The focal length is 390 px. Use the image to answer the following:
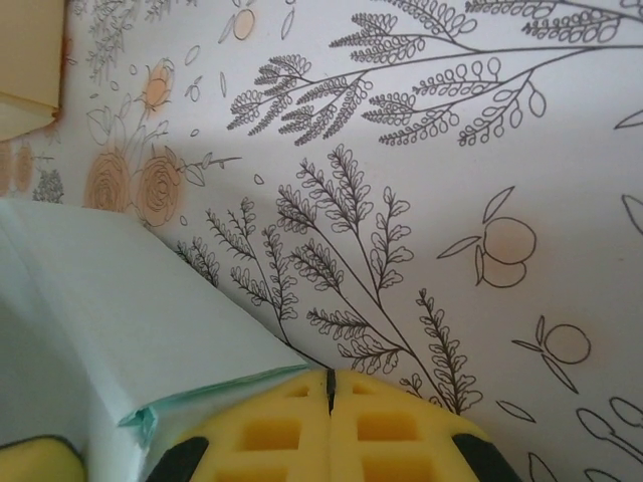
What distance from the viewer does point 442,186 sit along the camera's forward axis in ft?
0.267

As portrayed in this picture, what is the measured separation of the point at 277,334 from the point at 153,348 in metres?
0.036

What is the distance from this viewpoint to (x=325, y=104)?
0.328 feet

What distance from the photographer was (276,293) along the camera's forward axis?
108mm

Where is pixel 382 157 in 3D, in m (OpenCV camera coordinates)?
(0.013, -0.019, 0.090)

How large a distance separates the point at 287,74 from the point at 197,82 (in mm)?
42

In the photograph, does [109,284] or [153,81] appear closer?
[109,284]

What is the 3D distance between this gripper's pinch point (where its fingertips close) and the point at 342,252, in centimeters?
3.3

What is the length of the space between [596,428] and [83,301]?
10.2 centimetres

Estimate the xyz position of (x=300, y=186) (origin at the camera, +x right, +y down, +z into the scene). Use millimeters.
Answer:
(-6, -14, 104)

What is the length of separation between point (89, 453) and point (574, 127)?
10.6cm

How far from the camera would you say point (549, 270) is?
0.070 metres

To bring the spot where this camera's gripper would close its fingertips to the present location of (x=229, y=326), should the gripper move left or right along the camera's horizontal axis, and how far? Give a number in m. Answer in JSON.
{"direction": "left", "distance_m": 0.024}

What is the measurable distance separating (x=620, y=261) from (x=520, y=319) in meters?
0.019

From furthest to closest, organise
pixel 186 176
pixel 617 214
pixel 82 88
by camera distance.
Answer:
pixel 82 88, pixel 186 176, pixel 617 214

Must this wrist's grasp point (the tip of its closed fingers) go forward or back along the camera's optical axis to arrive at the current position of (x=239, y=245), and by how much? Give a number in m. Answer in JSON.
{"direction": "forward", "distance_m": 0.024}

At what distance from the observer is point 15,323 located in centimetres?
9.9

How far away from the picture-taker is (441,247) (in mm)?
81

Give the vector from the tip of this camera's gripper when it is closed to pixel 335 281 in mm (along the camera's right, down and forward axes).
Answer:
(1, -26, 4)

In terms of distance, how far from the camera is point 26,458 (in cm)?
6.4

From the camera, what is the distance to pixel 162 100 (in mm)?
144

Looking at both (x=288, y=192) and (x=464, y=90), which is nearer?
(x=464, y=90)

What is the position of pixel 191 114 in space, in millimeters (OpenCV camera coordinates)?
(-45, -43, 133)

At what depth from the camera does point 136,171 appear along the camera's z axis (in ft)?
0.505

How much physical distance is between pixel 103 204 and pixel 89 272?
85 millimetres

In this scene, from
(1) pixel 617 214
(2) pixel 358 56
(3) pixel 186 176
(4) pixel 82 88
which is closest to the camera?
(1) pixel 617 214
